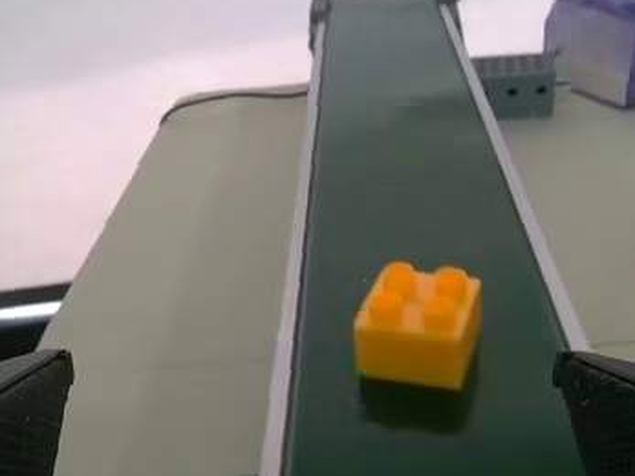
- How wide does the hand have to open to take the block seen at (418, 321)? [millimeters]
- 36 mm
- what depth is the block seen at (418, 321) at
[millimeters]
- 210 mm
